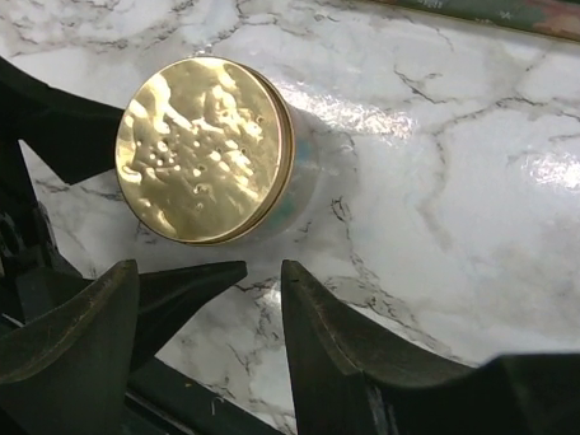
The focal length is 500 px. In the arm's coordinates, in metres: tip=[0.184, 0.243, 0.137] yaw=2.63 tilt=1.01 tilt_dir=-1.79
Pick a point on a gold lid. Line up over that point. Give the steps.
Gold lid: pixel (204, 145)
Spot straight below the gripper: (316, 260)
Offset right in the picture ≈ -0.029 m
Offset up in the picture ≈ 0.051 m
Picture right, in the arm's axes = (cos(yaw), sin(yaw)) = (cos(2.63), sin(2.63)) = (-0.872, 0.490)
Picture up, in the arm's axes = (-sin(yaw), cos(yaw)) = (-0.490, -0.872)
Move = offset right × picture right + offset up × picture up = -0.029 × (-0.872, 0.490) + 0.051 × (-0.490, -0.872) = (0.000, -0.059) m
Goal = tip + move = (0.184, 0.243) + (0.000, -0.059) = (0.184, 0.184) m
Length of the move = √(0.000² + (-0.059)²) = 0.059 m
Lined up already (within 0.02 m)? 0.059 ≥ 0.02, so no
